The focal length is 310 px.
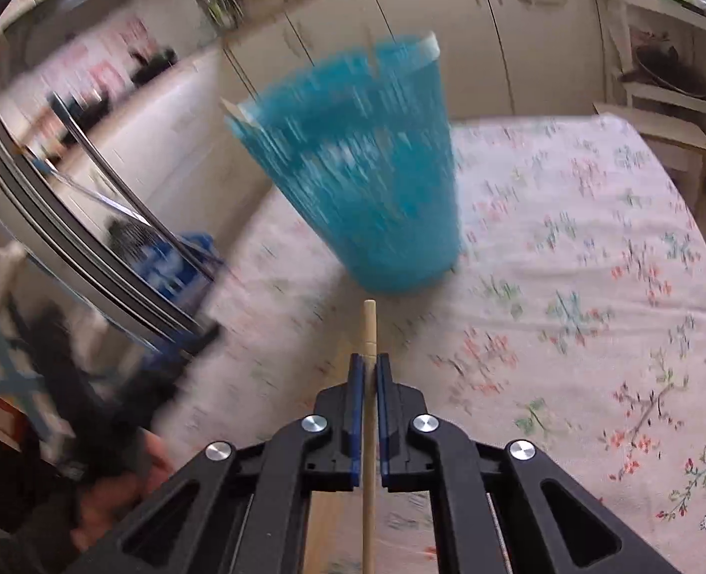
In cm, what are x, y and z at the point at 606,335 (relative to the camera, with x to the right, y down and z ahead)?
(15.9, 3.0, 14.3)

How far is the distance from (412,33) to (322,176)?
1.064m

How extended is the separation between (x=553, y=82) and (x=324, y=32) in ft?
2.809

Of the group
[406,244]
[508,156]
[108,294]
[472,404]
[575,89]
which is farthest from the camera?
[575,89]

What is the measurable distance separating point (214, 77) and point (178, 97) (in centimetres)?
22.0

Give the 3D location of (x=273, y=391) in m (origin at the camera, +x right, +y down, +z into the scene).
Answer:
(-0.063, 0.082, 0.226)

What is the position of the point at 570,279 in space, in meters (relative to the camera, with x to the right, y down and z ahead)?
(0.152, -0.006, 0.176)

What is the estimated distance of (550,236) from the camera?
20.3cm

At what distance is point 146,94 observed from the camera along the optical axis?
793 mm

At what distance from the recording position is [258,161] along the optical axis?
15.5 cm

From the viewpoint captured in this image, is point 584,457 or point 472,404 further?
point 472,404

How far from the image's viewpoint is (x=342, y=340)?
0.231m

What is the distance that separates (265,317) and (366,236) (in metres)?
0.145

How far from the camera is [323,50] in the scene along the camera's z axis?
3.115ft

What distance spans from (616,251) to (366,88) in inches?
8.21

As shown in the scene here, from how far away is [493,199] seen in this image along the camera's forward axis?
25.1cm

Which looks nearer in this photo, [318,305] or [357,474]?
[357,474]

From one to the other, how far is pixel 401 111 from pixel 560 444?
0.192m

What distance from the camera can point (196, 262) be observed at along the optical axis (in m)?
0.602

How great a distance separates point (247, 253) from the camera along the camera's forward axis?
35.7 cm

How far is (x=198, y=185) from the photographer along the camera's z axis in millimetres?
1093

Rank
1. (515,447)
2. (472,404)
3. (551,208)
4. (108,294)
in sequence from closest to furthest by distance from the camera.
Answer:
(515,447) → (472,404) → (551,208) → (108,294)

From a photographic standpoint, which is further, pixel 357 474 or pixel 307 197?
pixel 307 197
